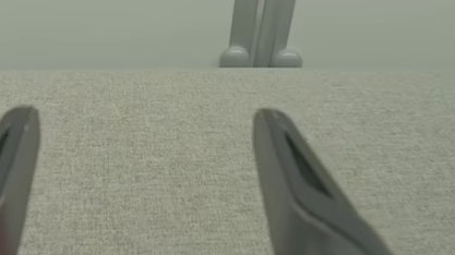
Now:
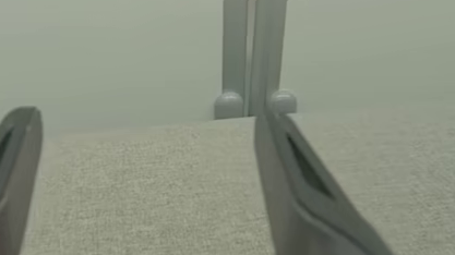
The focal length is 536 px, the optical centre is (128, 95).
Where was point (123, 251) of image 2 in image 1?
[133, 178]
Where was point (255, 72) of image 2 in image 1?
[264, 29]
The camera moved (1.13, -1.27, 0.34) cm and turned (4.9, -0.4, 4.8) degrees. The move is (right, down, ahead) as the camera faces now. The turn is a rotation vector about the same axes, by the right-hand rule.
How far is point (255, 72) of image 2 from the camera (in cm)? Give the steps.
Same point in image 1: (264, 29)
Lens distortion: small
Without the rotation = (264, 29) rotated by (-4.9, 0.4, -4.8) degrees = (263, 64)
Parallax in x = 263 - 255 = 8 px, too small to triangulate
Depth ~ 70.8 cm
